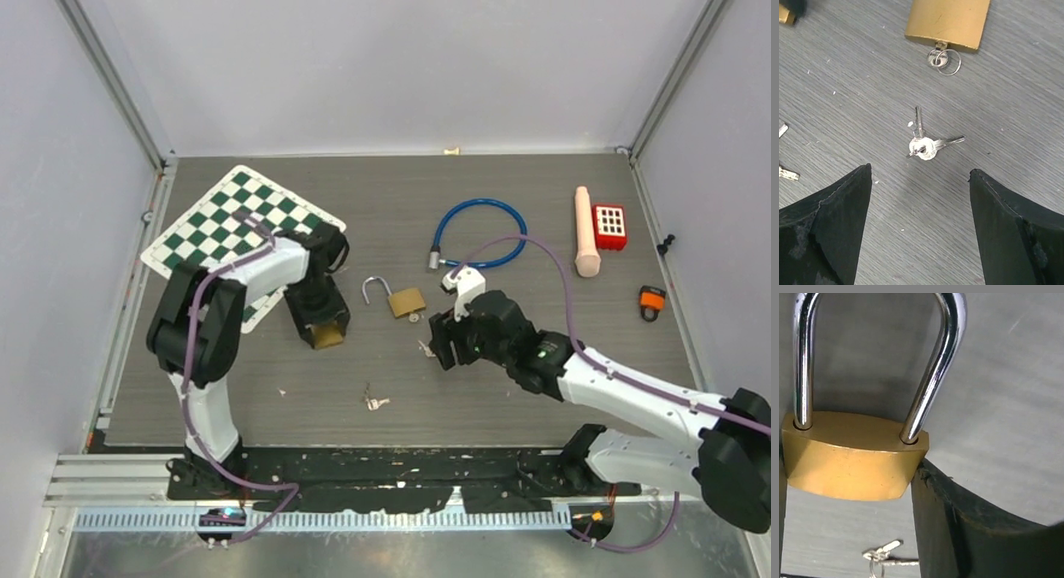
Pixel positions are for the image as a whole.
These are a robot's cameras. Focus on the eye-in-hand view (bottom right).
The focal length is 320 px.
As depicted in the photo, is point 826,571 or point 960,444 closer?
point 960,444

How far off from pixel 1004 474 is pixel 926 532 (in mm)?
76

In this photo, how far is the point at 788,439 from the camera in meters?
0.115

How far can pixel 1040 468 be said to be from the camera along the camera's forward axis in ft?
0.587

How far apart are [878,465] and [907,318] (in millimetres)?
55

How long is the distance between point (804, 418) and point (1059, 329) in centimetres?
9.0

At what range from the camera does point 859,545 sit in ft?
0.796

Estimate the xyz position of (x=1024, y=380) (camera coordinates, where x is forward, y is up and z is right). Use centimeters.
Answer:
(12.5, 2.1, 3.7)

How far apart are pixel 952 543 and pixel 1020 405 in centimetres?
7.1

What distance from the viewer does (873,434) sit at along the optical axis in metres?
0.122

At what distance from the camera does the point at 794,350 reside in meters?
0.089

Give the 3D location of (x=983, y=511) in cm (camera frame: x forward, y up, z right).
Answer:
(8.7, -2.0, 1.6)

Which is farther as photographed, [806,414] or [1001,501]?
[1001,501]

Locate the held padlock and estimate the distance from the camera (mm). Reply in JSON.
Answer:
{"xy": [852, 465], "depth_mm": 120}

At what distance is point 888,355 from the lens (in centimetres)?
10.6

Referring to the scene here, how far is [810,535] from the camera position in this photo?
22.1 cm

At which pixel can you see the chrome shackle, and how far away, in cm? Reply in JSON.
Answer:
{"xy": [881, 312], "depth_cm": 9.4}

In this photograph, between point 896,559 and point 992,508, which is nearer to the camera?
point 992,508

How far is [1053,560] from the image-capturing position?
0.051m
